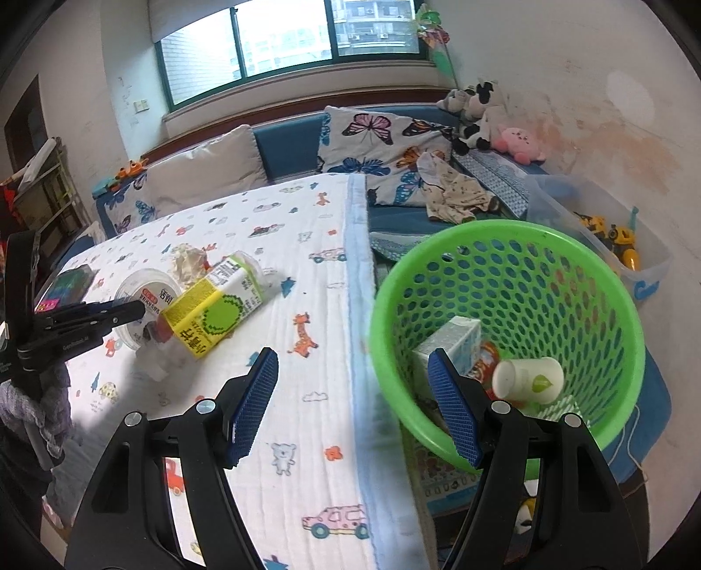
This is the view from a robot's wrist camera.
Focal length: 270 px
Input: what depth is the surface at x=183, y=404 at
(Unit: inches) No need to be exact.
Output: 8 inches
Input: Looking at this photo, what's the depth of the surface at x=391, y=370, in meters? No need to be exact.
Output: 0.19 meters
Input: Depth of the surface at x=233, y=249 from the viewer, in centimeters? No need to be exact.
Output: 38 centimeters
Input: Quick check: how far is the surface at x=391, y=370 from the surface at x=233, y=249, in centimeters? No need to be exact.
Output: 30 centimeters
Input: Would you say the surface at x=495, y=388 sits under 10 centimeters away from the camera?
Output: No
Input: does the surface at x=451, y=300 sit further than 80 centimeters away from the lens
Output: No
